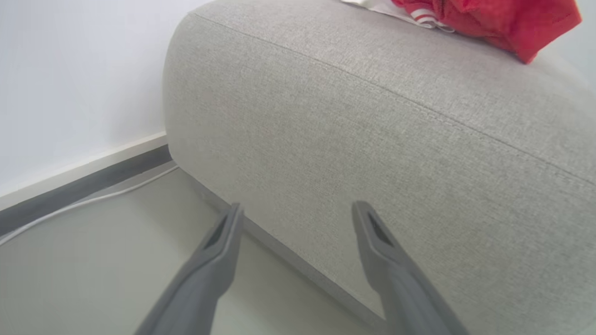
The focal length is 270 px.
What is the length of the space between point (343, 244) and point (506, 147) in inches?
6.44

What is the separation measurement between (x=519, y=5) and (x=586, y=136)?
0.15 m

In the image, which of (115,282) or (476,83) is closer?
(476,83)

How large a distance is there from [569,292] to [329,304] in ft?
0.99

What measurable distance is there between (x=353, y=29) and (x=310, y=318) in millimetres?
382

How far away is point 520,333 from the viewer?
204 mm

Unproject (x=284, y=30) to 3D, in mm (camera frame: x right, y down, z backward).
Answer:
(-13, -140, -288)

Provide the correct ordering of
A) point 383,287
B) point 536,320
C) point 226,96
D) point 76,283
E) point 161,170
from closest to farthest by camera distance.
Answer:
1. point 383,287
2. point 536,320
3. point 226,96
4. point 76,283
5. point 161,170

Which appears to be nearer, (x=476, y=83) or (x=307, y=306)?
(x=476, y=83)

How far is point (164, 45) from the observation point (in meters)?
0.50

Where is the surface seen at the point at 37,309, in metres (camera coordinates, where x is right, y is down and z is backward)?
(-0.344, 0.185, -0.331)

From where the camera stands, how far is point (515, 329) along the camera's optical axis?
8.06 inches

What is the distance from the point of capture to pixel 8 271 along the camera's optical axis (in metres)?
0.36

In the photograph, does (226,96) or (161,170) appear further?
(161,170)

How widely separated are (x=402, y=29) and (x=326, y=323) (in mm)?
398

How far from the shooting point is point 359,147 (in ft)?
0.77

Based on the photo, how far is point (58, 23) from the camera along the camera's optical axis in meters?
0.36

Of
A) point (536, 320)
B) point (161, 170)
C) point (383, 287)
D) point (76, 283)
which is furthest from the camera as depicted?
point (161, 170)

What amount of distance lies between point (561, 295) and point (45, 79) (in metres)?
0.62

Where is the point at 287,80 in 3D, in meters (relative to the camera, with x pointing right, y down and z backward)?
(-0.009, -0.082, -0.266)

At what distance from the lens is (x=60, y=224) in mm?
438

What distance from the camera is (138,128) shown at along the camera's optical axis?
0.54 meters

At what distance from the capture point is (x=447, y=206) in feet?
0.67
